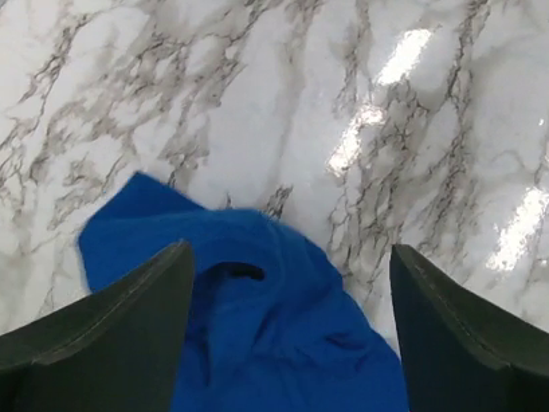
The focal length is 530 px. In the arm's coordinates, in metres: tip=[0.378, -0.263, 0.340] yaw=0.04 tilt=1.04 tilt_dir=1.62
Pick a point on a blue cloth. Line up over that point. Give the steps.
Blue cloth: pixel (287, 409)
Going straight down, the gripper lands at: (312, 268)
Offset right in the picture ≈ -0.022 m
Offset up in the picture ≈ -0.115 m
Picture right, in the arm's axes = (cos(yaw), sin(yaw)) = (cos(0.04), sin(0.04)) = (0.999, 0.040)
Picture up, in the arm's axes = (-sin(yaw), cos(yaw)) = (-0.040, 0.999)
Move = offset right × picture right + offset up × picture up = -0.022 × (0.999, 0.040) + (-0.115) × (-0.040, 0.999) = (-0.017, -0.116) m
Target = tip + move = (0.378, -0.263) + (-0.017, -0.116) = (0.361, -0.379) m
Length of the move = √((-0.017)² + (-0.116)²) = 0.117 m
Lined up to begin with (within 0.02 m)? 0.117 ≥ 0.02, so no
